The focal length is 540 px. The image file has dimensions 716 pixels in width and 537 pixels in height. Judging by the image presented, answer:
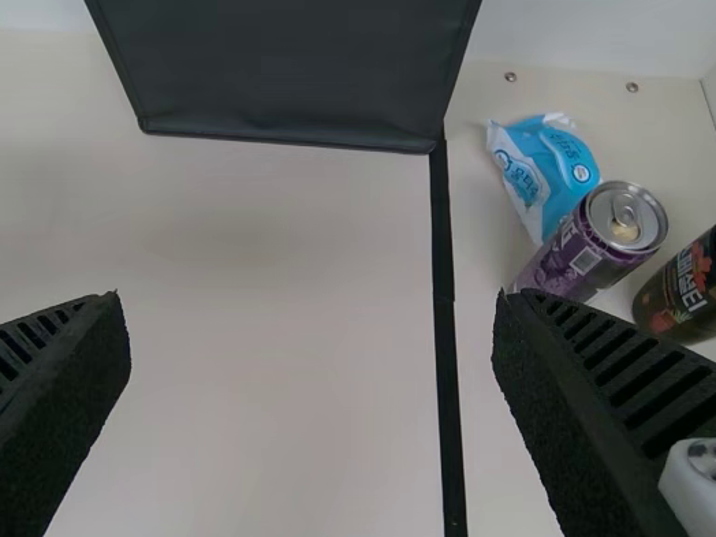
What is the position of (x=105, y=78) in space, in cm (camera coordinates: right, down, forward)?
(-25.7, -19.3, 53.9)

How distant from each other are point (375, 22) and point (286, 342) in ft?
0.849

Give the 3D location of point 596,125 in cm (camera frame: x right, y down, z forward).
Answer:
(25.4, -15.3, 57.3)

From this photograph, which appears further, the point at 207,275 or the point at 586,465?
the point at 207,275

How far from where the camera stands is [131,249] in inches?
18.24

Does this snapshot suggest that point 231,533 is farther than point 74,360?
Yes

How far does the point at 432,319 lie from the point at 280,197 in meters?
0.178

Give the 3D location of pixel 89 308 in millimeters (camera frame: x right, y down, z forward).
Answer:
(-51, 8, 100)

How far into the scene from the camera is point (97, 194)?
0.483 meters

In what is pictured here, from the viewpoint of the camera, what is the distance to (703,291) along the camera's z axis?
0.393 m

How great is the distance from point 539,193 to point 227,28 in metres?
0.298

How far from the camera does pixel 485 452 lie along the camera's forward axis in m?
0.418

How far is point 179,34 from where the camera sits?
41.4 cm

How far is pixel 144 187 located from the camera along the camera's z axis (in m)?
0.490

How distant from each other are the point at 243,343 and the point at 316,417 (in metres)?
0.084

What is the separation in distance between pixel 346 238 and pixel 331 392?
140 millimetres

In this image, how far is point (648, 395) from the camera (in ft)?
0.257

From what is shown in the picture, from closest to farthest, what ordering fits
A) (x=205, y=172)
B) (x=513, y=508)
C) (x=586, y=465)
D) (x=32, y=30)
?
(x=586, y=465) < (x=513, y=508) < (x=205, y=172) < (x=32, y=30)

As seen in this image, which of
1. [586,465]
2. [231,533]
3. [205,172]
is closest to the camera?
[586,465]

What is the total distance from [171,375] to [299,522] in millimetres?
150

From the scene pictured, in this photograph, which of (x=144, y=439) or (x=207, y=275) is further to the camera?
(x=207, y=275)

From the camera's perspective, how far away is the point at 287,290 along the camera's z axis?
46.0 cm

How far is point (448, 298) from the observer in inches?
18.55
